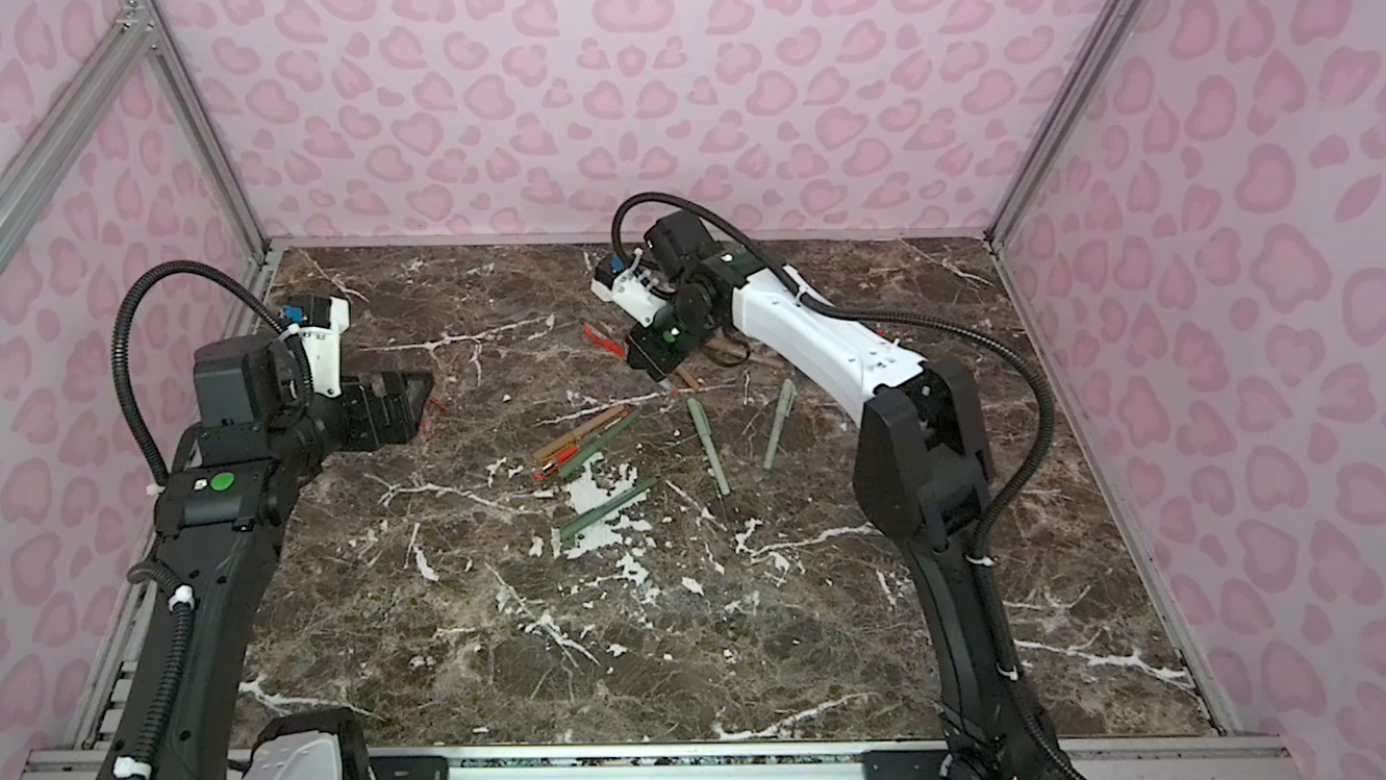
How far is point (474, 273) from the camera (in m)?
1.20
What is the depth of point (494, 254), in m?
1.22
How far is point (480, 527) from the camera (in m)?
0.93
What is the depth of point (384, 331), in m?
1.12
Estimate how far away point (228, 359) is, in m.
0.58
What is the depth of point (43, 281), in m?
0.81
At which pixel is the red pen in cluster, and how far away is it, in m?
(547, 470), 0.970 m
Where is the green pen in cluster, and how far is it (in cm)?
(598, 443), 99.5 cm
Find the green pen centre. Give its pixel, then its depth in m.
(698, 410), 1.022 m
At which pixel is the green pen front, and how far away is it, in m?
(648, 484), 0.960 m
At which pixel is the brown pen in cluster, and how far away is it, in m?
(619, 412), 1.026 m
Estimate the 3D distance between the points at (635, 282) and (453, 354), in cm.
33.2
